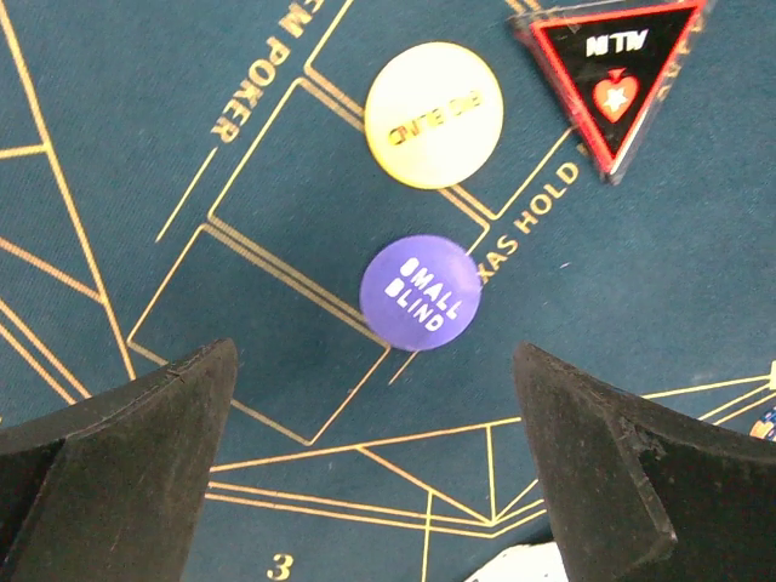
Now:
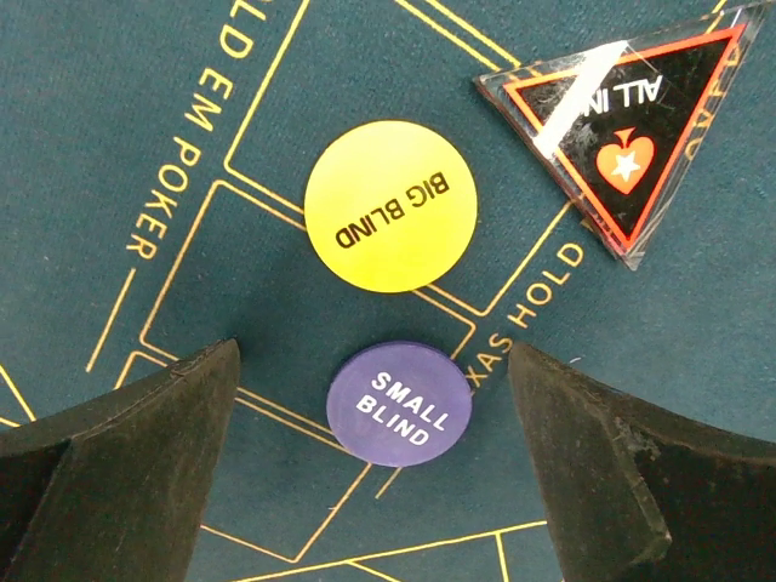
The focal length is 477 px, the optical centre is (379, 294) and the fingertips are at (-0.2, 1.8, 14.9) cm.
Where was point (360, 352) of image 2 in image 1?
[393, 242]
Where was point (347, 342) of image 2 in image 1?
[384, 231]
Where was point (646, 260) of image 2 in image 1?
[625, 183]
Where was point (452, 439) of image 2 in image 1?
[462, 326]
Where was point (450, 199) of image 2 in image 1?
[481, 112]
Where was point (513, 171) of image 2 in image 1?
[530, 98]
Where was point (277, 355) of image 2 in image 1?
[324, 238]
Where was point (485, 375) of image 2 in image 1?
[492, 272]
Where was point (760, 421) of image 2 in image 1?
[704, 334]
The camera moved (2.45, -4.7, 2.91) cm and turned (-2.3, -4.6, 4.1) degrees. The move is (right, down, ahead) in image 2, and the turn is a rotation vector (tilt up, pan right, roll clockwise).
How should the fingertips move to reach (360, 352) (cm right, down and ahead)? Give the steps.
Same point in image 1: (393, 242)
Lens distortion: small
Without the rotation = (393, 242) rotated by (2.3, 4.6, -4.1) degrees = (427, 220)
Parallax in y = 220 - 352 = -132 px
Pixels from centre = 220 - 294 = -74 px
Depth = (focal length · move down - pixels from centre · move ahead) / parallax = (477 · (-4.7) - (-74) · 2.91) / (-132) = (-2241.9 - (-215.34)) / (-132) = -2026.56 / (-132) = 15.4 cm
Right of the camera = (x - centre x) · depth / focal length = (360 - 379) · 15.4 / 477 = -0.6 cm
Down from the camera = (y - centre y) · depth / focal length = (352 - 294) · 15.4 / 477 = 1.9 cm
From the fingertips = (right, down, depth) - fingertips = (-0.6, 1.9, 15.4) - (-0.2, 1.8, 14.9) = (-0.4, 0.1, 0.5) cm
Between the fingers? yes
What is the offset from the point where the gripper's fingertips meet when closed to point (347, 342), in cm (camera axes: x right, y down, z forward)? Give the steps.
Same point in image 1: (384, 231)
Lens distortion: small
Without the rotation = (384, 231) rotated by (2.3, 4.6, -4.1) degrees = (417, 210)
Parallax in y = 210 - 342 = -132 px
Pixels from centre = 210 - 294 = -84 px
Depth = (focal length · move down - pixels from centre · move ahead) / parallax = (477 · (-4.7) - (-84) · 2.91) / (-132) = (-2241.9 - (-244.44)) / (-132) = -1997.46 / (-132) = 15.1 cm
Right of the camera = (x - centre x) · depth / focal length = (347 - 379) · 15.1 / 477 = -1.0 cm
Down from the camera = (y - centre y) · depth / focal length = (342 - 294) · 15.1 / 477 = 1.5 cm
From the fingertips = (right, down, depth) - fingertips = (-1.0, 1.5, 15.1) - (-0.2, 1.8, 14.9) = (-0.8, -0.3, 0.2) cm
Between the fingers? yes
